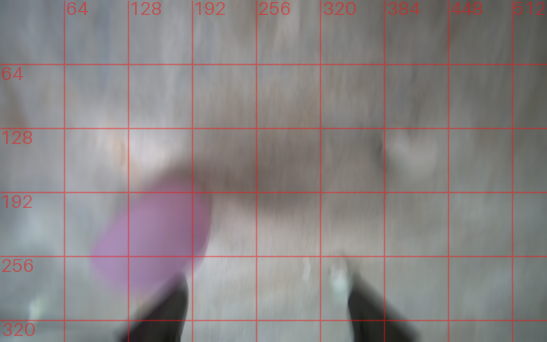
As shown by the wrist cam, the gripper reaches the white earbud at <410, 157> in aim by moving up.
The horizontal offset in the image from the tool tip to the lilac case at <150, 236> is 48 mm left.
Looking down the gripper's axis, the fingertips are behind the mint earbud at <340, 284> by 28 mm.
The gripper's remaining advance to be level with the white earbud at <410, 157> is 29 mm.
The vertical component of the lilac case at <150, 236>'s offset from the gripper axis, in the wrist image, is 33 mm up.
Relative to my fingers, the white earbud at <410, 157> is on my right.
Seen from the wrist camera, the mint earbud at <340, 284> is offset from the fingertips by 52 mm right.
